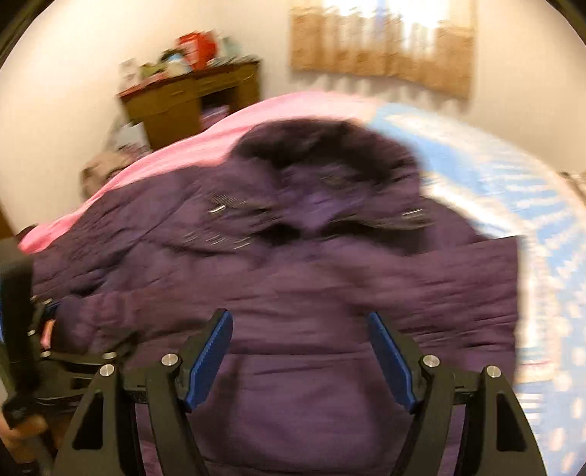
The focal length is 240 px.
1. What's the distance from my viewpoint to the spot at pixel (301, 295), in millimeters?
171
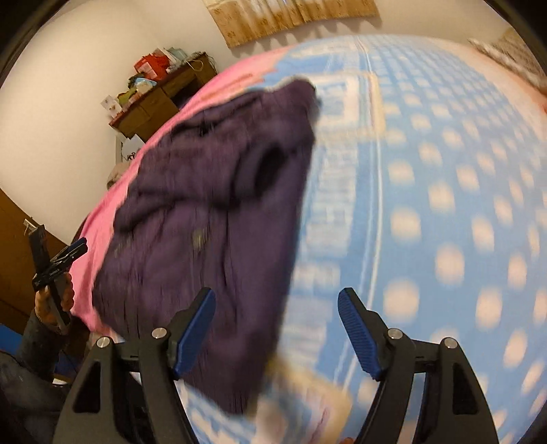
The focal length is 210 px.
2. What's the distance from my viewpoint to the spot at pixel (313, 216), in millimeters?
205
